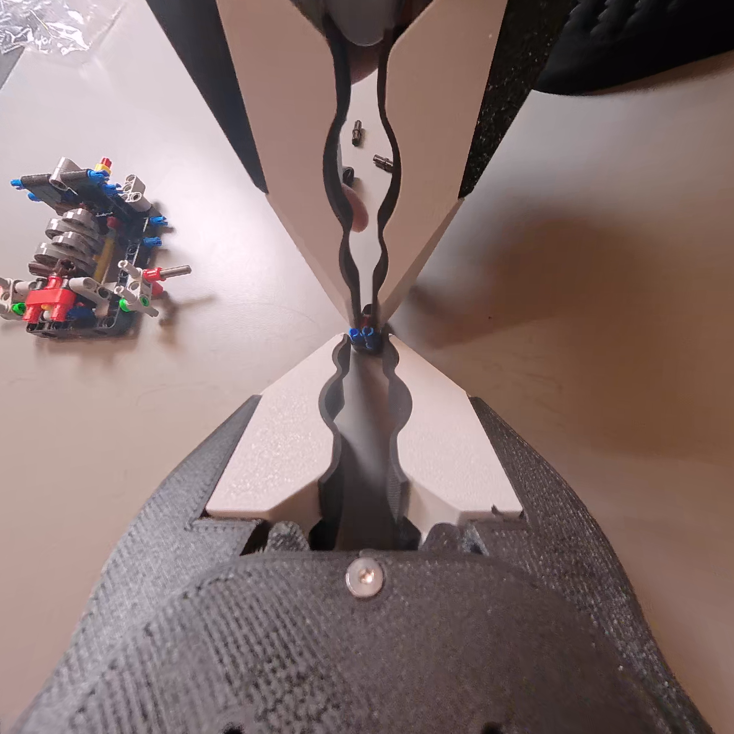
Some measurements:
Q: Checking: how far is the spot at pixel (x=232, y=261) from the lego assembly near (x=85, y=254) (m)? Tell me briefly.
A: Between the spot at pixel (x=232, y=261) and the lego assembly near (x=85, y=254), the distance is 0.077 m.
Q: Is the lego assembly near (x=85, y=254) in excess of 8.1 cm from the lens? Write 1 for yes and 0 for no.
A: 1
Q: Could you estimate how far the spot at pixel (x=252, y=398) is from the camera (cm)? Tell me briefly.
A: The distance between the lens and the spot at pixel (x=252, y=398) is 9.4 cm.
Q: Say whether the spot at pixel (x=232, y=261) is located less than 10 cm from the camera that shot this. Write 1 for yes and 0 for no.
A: 0
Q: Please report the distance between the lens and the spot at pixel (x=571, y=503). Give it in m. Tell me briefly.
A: The spot at pixel (x=571, y=503) sits 0.066 m from the camera.
